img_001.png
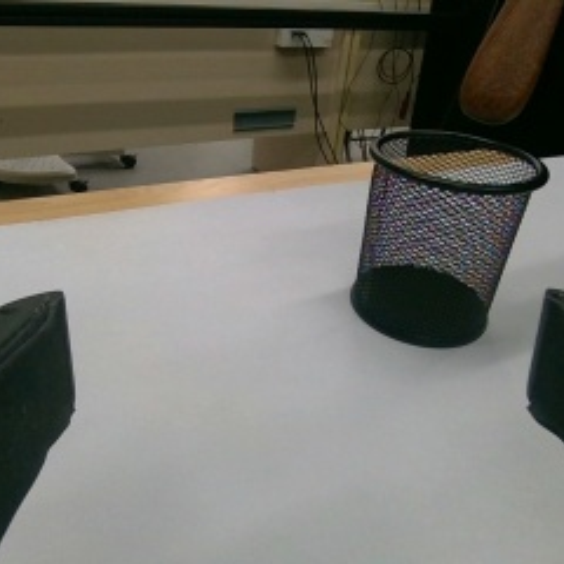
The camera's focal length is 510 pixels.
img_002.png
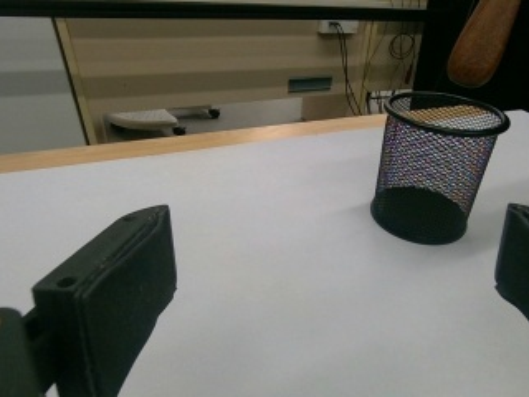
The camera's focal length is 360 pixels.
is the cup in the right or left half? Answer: Right.
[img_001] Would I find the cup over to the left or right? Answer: Right.
